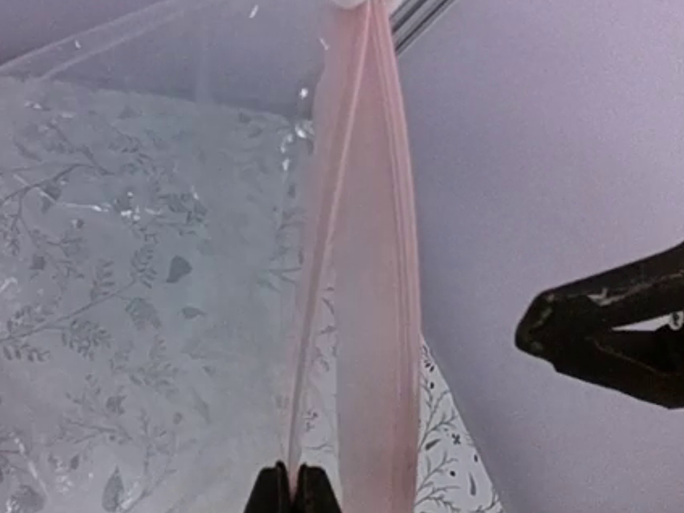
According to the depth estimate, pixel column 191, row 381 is 38.7 centimeters from the camera.
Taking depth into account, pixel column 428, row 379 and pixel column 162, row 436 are 31.4 centimeters apart.
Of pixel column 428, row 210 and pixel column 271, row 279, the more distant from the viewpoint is pixel column 428, row 210.
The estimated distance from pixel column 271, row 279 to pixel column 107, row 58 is 26.3 centimeters.
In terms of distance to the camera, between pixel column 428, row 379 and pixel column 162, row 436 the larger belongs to pixel column 428, row 379.
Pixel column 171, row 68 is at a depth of 51.2 centimeters.
